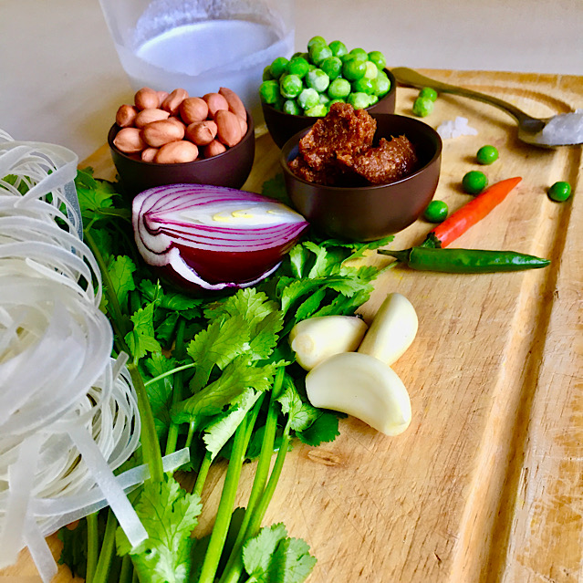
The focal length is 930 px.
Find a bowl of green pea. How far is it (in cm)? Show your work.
Position in the image: (323, 86)
Edge pixels: (261, 102), (387, 69)
Apparent span = sqrt((387 - 261)^2 + (102 - 69)^2) = 130 px
Actual span: about 6.3 cm
Distance from the camera = focal length * actual span / apparent span = 930 * 6.3 / 130 = 45.1 cm
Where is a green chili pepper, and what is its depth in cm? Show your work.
Position in the image: (466, 261)
Edge pixels: (379, 252), (548, 263)
Apparent span = sqrt((548 - 379)^2 + (263 - 252)^2) = 169 px
Actual span: about 7.1 cm
Distance from the camera = focal length * actual span / apparent span = 930 * 7.1 / 169 = 39.1 cm
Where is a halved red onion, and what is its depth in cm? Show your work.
Position in the image: (213, 234)
Edge pixels: (134, 226), (295, 241)
Apparent span = sqrt((295 - 134)^2 + (241 - 226)^2) = 162 px
Actual span: about 6.7 cm
Distance from the camera = focal length * actual span / apparent span = 930 * 6.7 / 162 = 38.5 cm
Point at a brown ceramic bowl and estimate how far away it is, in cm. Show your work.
Position in the image: (369, 199)
Edge pixels: (302, 213), (441, 159)
Apparent span = sqrt((441 - 302)^2 + (213 - 159)^2) = 149 px
Actual span: about 6.3 cm
Distance from the camera = focal length * actual span / apparent span = 930 * 6.3 / 149 = 39.3 cm
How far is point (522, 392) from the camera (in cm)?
34.7
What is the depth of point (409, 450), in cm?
33.2
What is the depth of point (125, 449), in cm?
31.9
